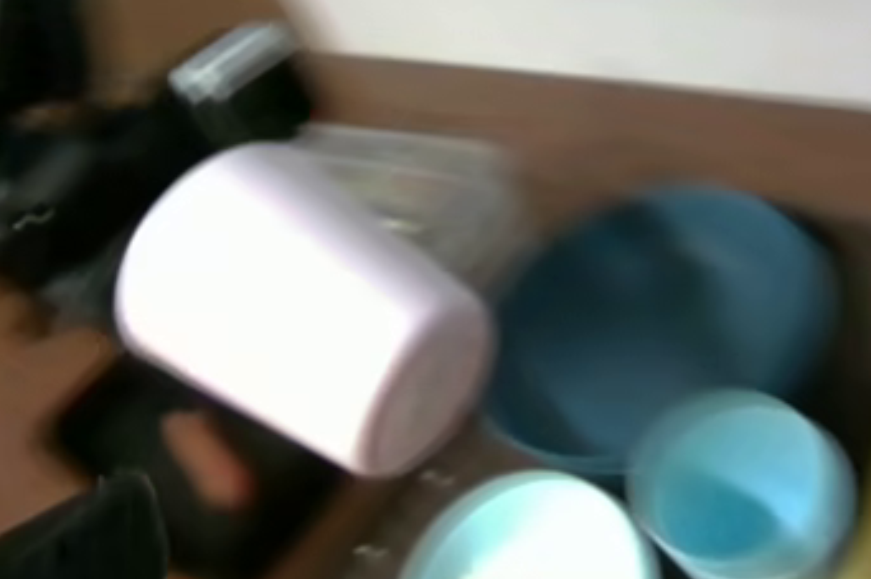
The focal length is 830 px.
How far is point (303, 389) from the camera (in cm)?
22.6
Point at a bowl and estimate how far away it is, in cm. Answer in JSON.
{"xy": [669, 306], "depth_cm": 51.5}
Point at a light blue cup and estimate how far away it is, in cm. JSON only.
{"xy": [742, 499], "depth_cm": 36.6}
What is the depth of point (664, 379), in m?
0.476
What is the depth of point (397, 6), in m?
0.888
